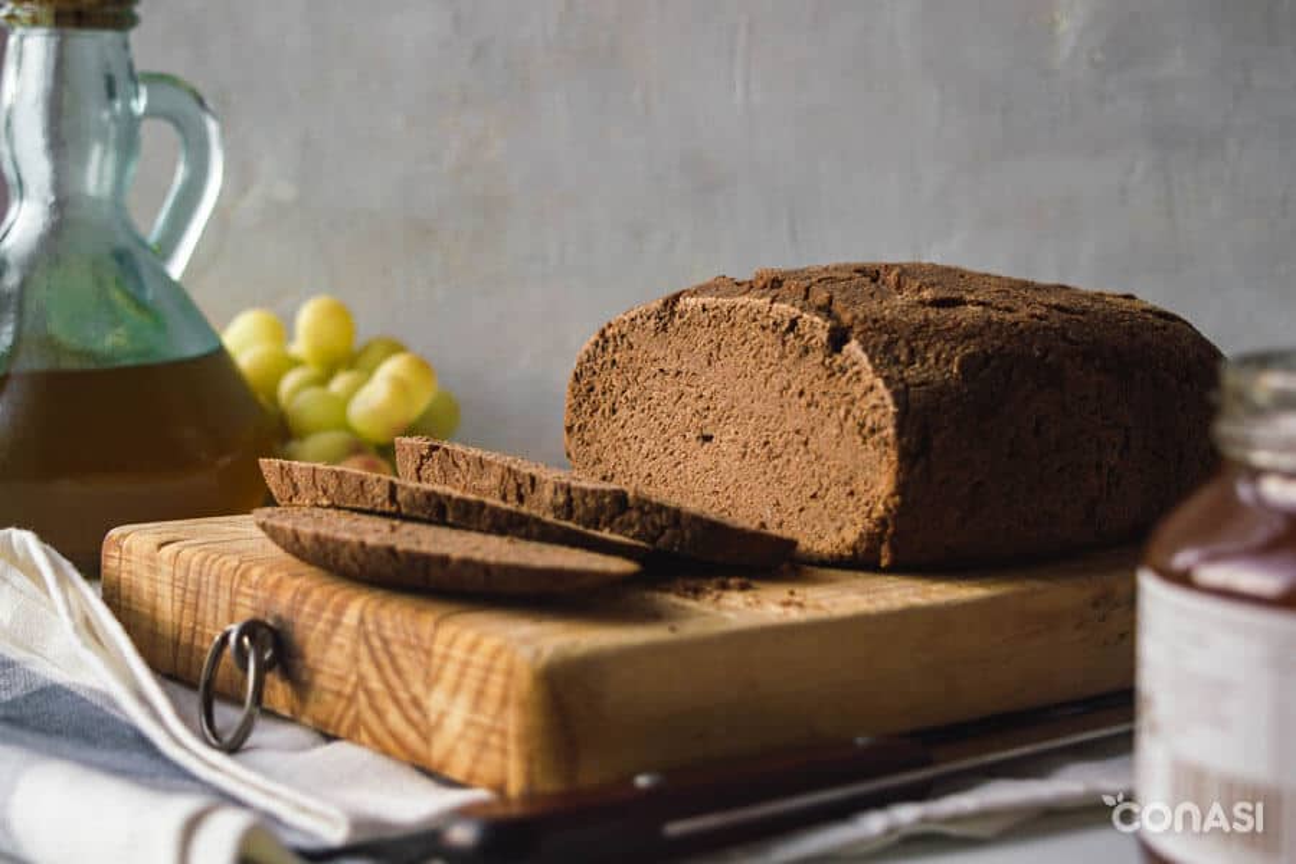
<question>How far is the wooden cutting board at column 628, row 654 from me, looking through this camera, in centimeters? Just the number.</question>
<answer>59.5</answer>
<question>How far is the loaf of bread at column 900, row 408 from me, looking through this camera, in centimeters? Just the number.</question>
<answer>66.6</answer>
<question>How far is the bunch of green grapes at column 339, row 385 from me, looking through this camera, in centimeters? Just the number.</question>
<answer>94.5</answer>
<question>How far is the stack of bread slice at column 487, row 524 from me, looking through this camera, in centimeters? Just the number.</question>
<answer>65.3</answer>
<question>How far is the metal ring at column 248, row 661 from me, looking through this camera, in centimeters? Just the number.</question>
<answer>65.8</answer>
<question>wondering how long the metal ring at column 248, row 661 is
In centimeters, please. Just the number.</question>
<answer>3.5</answer>
